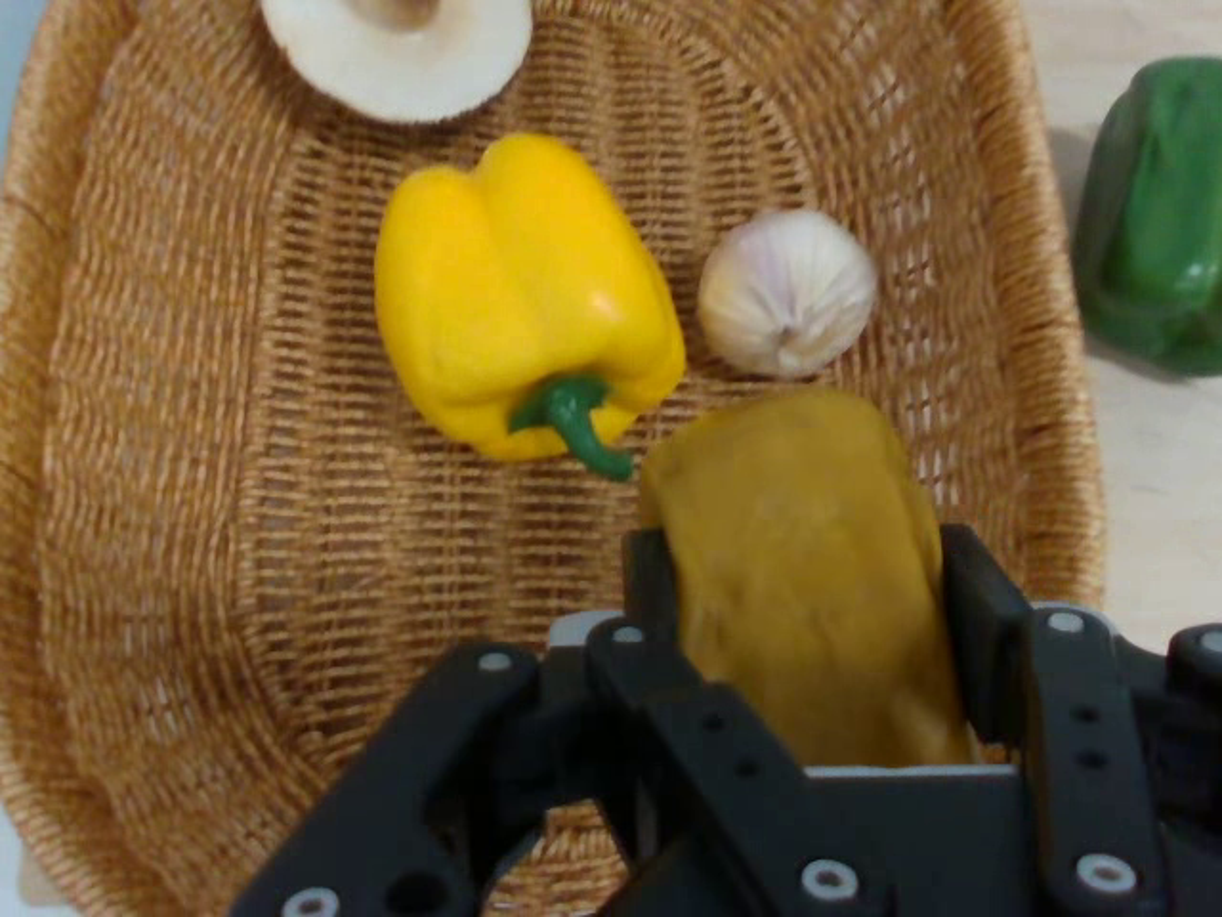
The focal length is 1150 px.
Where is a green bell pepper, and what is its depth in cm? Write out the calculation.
Location: (1158, 209)
Endpoints: (1146, 65), (1146, 363)
Apparent span = 363 - 65 = 298 px
Actual span ≈ 8.6 cm
Distance from the camera = focal length × actual span / apparent span = 1150 × 8.6 / 298 = 33.2 cm
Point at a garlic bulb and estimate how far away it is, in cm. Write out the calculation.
Location: (787, 291)
Endpoints: (722, 357), (848, 231)
Apparent span = √((848 - 722)² + (357 - 231)²) = 178 px
Actual span ≈ 4.8 cm
Distance from the camera = focal length × actual span / apparent span = 1150 × 4.8 / 178 = 31.0 cm
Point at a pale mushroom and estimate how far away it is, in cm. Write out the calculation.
Location: (398, 42)
Endpoints: (291, 62), (520, 62)
Apparent span = 520 - 291 = 229 px
Actual span ≈ 6.7 cm
Distance from the camera = focal length × actual span / apparent span = 1150 × 6.7 / 229 = 33.6 cm
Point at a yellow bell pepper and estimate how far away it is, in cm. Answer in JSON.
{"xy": [520, 314], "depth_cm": 28.0}
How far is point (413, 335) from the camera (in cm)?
28.5
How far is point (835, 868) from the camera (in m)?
0.09
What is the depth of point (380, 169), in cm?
36.8
